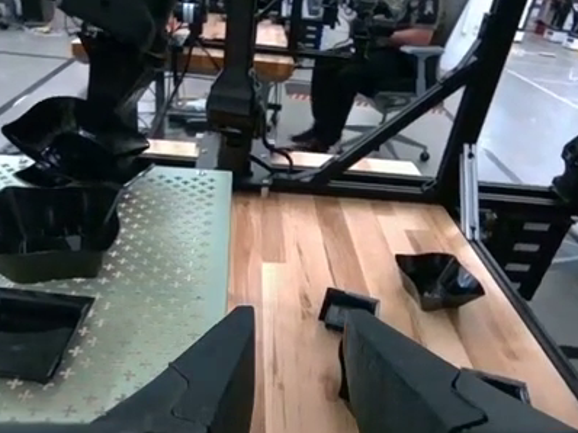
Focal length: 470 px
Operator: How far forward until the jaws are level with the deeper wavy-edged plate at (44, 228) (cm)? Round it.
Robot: 23 centimetres
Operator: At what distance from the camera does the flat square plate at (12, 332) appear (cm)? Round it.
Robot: 26 centimetres
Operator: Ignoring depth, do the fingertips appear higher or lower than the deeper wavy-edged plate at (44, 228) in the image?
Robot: lower
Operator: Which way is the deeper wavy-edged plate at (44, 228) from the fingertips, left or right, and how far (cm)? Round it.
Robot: left: 17 centimetres
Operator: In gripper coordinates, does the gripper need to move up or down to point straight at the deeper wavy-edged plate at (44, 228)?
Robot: down
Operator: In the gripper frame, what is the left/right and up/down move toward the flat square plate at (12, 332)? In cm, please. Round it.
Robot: left: 15 centimetres, down: 7 centimetres
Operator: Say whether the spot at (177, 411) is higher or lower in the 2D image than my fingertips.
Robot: lower
